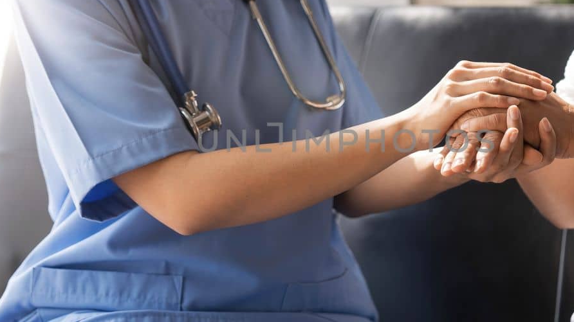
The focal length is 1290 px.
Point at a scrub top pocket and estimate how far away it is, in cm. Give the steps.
Pixel: (105, 290)
Opposite edges: (31, 287), (181, 292)
Apparent size = √((181 - 31)² + (292 - 287)²) = 150 px
True size ≈ 13.0 cm
Distance = focal length · true size / apparent size = 1290 · 13.0 / 150 = 111.8 cm
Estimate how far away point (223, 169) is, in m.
1.046
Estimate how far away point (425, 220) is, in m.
1.478
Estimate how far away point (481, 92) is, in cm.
109.3
